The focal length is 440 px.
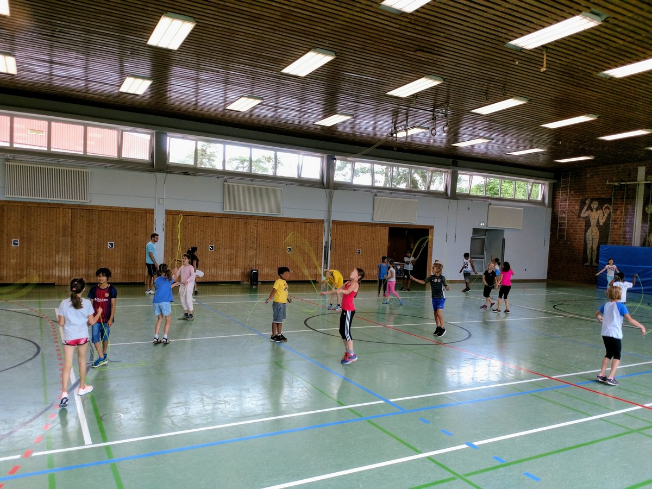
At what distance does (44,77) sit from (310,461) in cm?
1484

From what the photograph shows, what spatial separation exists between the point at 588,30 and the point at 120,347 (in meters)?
11.7

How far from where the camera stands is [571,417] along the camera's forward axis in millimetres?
6289

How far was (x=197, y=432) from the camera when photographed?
5242mm

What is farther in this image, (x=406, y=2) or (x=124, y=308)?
(x=124, y=308)

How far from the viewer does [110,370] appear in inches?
288

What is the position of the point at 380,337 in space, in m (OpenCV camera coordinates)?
(1.31, 2.25, 10.80)

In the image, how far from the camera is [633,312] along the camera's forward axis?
17062 mm

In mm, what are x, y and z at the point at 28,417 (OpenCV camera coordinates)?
(-3637, 2109, 5438)

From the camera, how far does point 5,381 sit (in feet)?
21.7

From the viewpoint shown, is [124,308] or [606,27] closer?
[606,27]

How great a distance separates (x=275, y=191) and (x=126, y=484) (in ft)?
59.1

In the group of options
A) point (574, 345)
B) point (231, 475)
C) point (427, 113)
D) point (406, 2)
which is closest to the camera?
point (231, 475)

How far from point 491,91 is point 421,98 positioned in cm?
219

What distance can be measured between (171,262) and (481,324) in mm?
12936

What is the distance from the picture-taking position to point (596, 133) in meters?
18.6

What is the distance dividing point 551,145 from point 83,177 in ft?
68.1

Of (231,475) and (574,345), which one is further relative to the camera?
(574,345)

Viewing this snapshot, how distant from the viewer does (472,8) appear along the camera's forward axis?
8742mm

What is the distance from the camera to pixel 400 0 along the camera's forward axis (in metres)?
8.45

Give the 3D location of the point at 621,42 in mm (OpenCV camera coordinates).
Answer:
(6594, -4507, 9930)

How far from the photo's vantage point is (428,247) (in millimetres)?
26297

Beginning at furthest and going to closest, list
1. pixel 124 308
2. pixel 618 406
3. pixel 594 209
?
pixel 594 209, pixel 124 308, pixel 618 406
